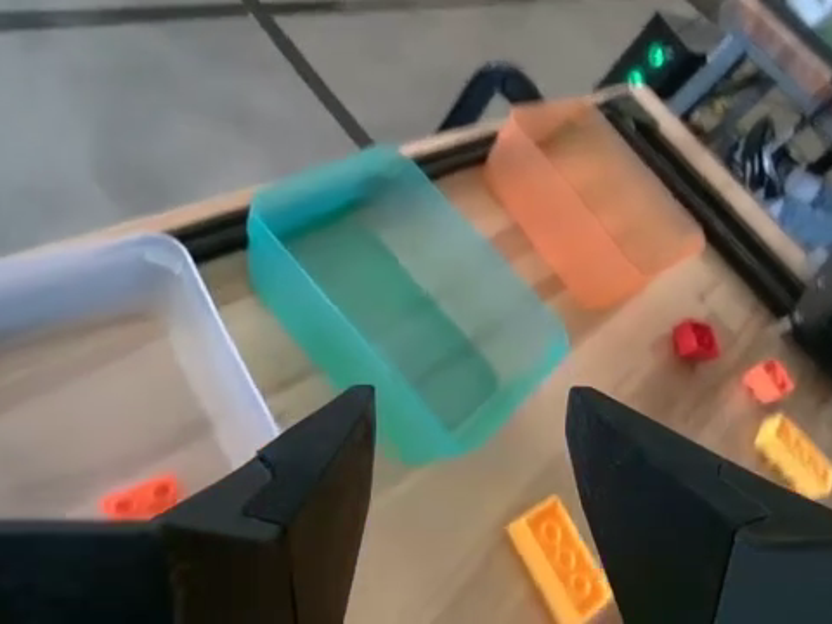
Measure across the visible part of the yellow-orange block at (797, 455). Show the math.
Physical span: about 3.9 cm
Opposite edges: (780, 472), (812, 442)
Span in pixels = sqrt((812 - 780)^2 + (472 - 442)^2) = 44 px
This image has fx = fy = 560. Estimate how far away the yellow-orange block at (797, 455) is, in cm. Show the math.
Distance = focal length * physical span / span in pixels = 560 * 3.9 / 44 = 49.6 cm
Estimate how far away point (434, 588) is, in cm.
30.8
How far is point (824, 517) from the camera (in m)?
0.061
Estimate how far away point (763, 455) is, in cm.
48.9
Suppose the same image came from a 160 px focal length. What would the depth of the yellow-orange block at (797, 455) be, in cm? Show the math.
Distance = focal length * physical span / span in pixels = 160 * 3.9 / 44 = 14.2 cm
